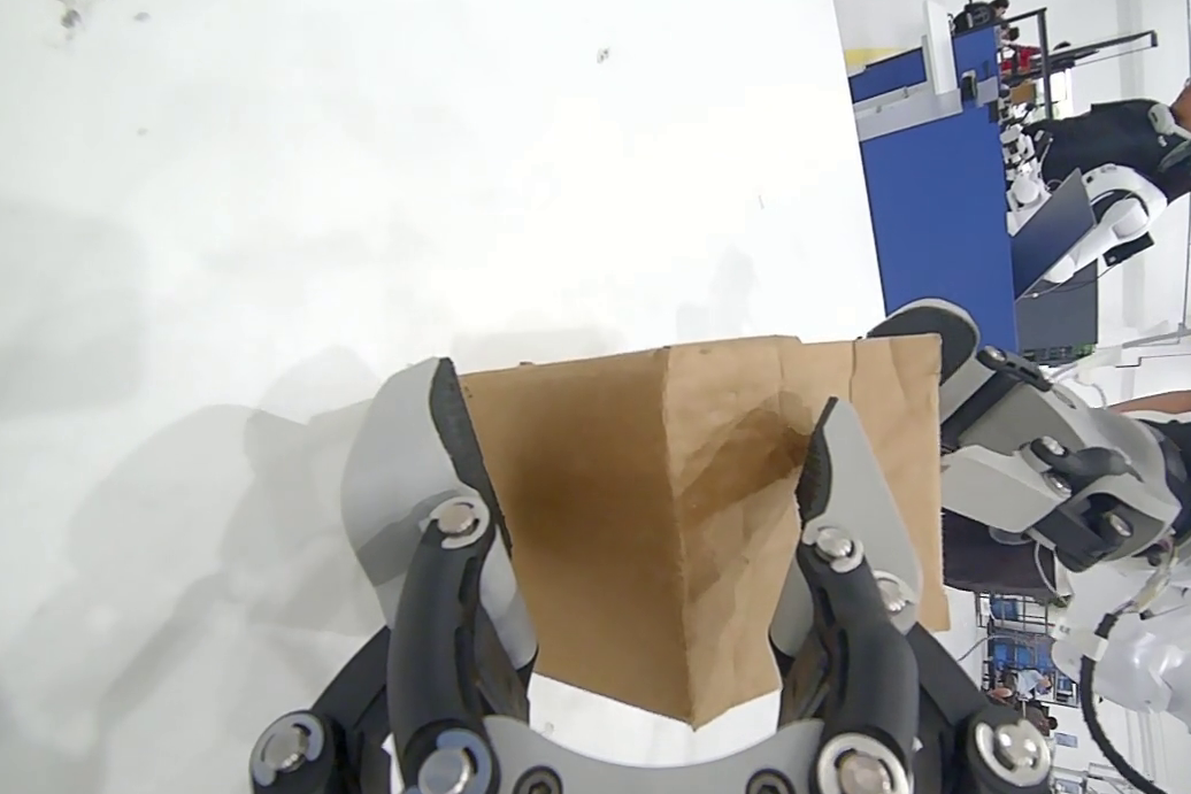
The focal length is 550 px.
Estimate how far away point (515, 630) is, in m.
0.089
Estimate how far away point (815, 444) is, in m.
0.113
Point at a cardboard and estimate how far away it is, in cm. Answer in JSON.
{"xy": [627, 505], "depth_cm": 11.4}
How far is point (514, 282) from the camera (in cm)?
18.4
